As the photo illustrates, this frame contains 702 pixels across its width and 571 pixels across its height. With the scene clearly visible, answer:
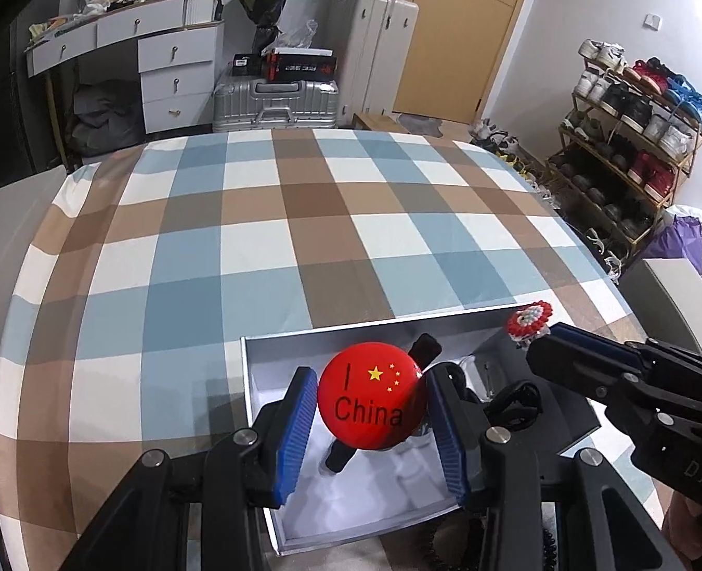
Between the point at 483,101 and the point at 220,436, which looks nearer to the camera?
the point at 220,436

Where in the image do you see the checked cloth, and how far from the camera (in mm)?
(319,233), 290 mm

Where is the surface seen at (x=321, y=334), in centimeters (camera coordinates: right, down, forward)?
(-1.4, 2.3, 15.1)

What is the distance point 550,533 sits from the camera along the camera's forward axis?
0.131 metres

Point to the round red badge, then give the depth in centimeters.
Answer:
(371, 396), 11.2 centimeters

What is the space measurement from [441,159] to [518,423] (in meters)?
0.407

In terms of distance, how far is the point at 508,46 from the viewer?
1.510 meters

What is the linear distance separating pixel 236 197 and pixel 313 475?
268mm

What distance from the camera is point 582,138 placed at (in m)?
1.065

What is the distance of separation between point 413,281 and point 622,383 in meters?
0.196

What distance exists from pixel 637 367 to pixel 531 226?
1.065 feet

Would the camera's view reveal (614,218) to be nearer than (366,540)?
No

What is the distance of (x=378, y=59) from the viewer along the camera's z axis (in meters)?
1.122

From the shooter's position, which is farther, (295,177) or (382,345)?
(295,177)

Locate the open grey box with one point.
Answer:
[262,400]

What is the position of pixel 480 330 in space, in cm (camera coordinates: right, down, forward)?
(8.3, 2.9, 19.3)

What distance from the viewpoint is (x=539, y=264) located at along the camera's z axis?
32.1 centimetres

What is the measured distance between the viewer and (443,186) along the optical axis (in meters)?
0.392

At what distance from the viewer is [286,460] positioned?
0.072 m

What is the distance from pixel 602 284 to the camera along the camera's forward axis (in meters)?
0.328
